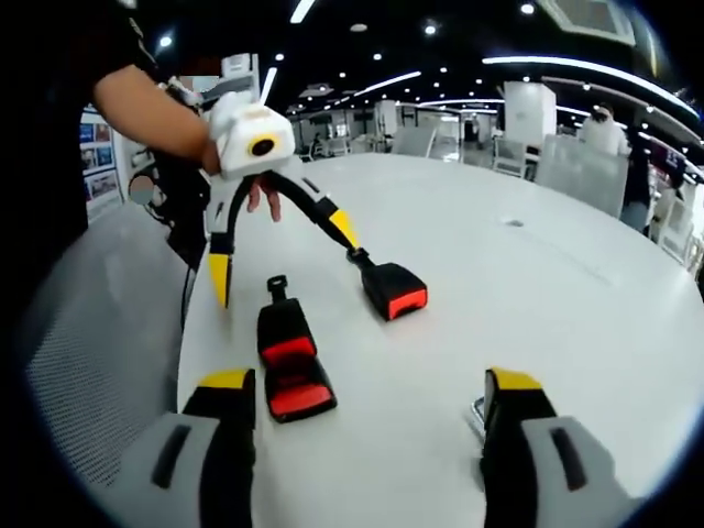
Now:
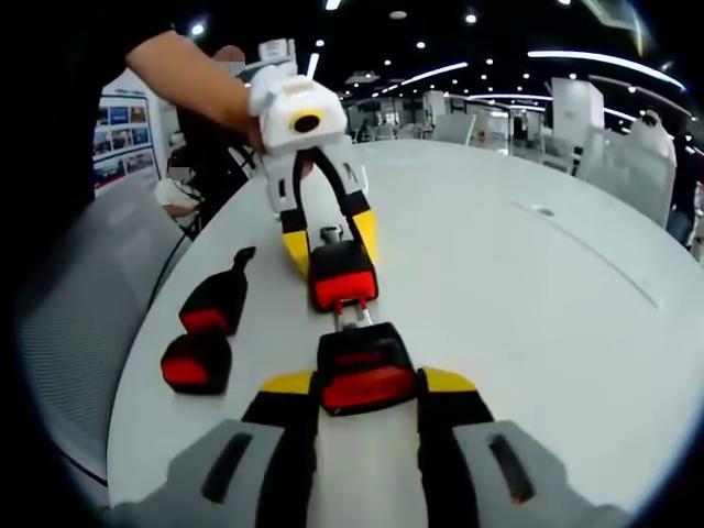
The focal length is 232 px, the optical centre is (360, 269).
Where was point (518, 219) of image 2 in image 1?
[492, 231]
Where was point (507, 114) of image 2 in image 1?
[458, 119]
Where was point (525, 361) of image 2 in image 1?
[522, 330]
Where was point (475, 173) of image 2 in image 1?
[445, 189]
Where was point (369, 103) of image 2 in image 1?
[320, 116]
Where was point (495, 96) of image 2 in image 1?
[446, 102]
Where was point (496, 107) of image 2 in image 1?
[447, 112]
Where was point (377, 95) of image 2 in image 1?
[329, 107]
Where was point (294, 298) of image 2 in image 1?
[349, 315]
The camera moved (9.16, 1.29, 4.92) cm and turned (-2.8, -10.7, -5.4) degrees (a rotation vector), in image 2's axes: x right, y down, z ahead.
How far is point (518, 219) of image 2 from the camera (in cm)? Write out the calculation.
In image 1: (492, 231)
Lens distortion: too large to triangulate
Depth by eye ≈ 29.0 cm
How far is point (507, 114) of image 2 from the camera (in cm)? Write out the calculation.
In image 1: (458, 119)
Lens distortion: too large to triangulate
Depth by eye ≈ 412.6 cm
